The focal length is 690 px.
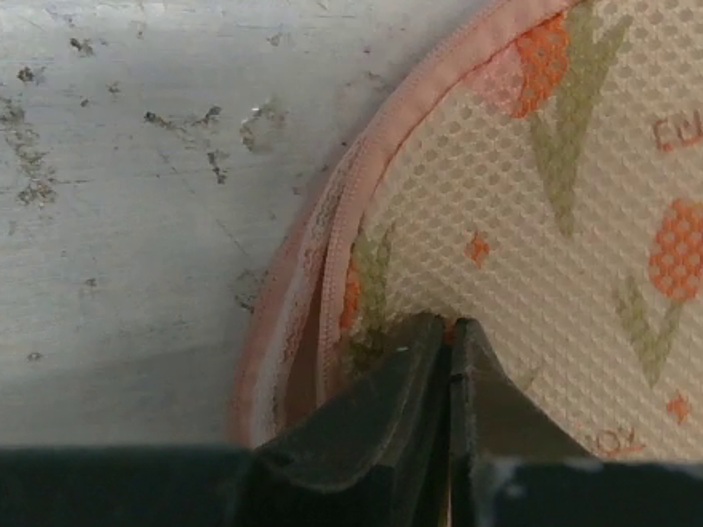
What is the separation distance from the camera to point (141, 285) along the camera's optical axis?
0.439 ft

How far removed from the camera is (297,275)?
135mm

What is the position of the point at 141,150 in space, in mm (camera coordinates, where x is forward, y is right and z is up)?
(129, -36, 20)

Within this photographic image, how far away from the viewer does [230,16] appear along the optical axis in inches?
5.03

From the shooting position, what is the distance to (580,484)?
31mm

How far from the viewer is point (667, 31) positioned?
12.1 cm

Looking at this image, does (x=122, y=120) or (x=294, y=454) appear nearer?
(x=294, y=454)

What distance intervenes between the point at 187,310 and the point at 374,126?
0.049 m

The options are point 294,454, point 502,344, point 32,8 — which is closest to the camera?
point 294,454

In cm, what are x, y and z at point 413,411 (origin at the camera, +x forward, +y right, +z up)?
(9.3, 0.8, -2.0)

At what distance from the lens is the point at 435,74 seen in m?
0.126

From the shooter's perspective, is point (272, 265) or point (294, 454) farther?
point (272, 265)

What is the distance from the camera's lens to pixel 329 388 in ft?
0.460

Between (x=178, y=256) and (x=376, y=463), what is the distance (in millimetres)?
75

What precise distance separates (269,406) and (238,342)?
14 millimetres

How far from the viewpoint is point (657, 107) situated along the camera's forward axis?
4.93 inches

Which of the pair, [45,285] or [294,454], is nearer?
[294,454]

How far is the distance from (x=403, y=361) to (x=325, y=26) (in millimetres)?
66

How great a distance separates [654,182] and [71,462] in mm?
121

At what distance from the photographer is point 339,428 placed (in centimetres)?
8.6

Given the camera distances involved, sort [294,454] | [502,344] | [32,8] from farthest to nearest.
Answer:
[502,344], [32,8], [294,454]

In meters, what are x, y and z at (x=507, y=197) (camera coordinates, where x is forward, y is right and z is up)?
(0.133, 0.031, 0.013)

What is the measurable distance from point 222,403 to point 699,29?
4.64 inches
